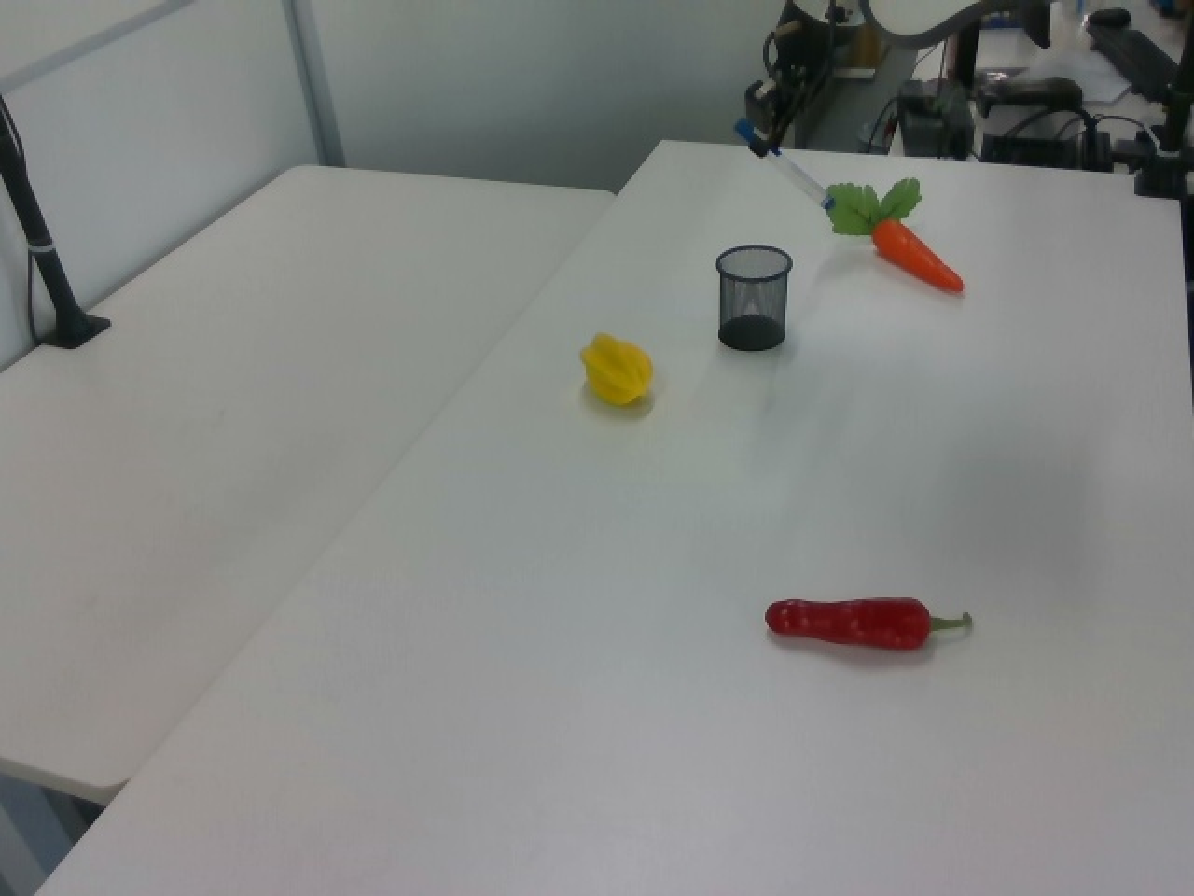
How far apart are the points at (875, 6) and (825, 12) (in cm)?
12.3
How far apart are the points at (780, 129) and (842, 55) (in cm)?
12.3
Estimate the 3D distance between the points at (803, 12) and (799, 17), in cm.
1.4
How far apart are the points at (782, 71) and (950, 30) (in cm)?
22.2
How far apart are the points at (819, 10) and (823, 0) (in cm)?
1.0
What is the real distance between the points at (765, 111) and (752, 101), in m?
0.017
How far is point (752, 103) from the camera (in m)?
1.159
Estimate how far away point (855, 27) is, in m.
1.109
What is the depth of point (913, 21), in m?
0.943
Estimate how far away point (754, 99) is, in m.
1.148
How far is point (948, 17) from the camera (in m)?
0.934
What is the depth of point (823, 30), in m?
1.091
